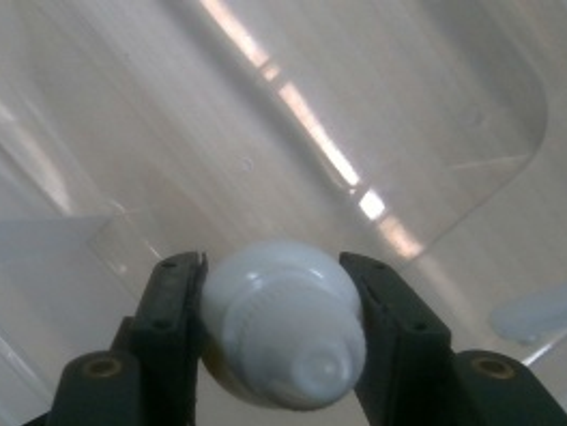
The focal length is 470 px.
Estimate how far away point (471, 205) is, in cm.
18.8
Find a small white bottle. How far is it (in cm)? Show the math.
Position in the image: (280, 306)
Edges: (207, 325), (359, 325)
Span in the image = 359 - 207 = 152 px
Actual span: about 2.6 cm
Depth = focal length * actual span / span in the image = 470 * 2.6 / 152 = 8.0 cm
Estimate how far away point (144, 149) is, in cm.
18.4
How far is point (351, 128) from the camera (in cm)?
18.3
